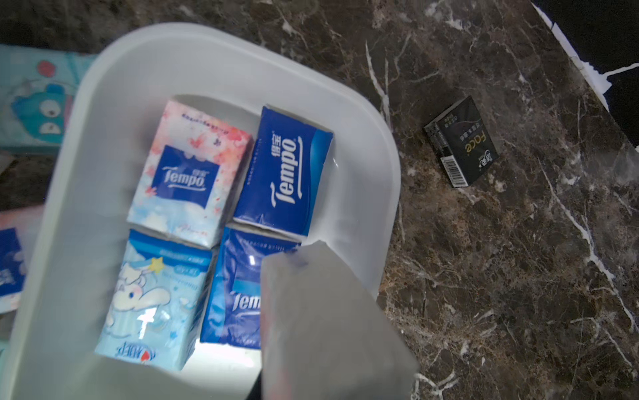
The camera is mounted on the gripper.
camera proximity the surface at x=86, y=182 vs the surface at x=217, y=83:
the surface at x=86, y=182
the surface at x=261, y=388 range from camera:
6 cm
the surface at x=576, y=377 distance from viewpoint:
28 cm
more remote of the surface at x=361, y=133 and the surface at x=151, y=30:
the surface at x=361, y=133
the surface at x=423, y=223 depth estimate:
22 cm
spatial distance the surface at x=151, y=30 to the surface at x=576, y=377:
52 cm
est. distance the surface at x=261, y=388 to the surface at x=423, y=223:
20 cm
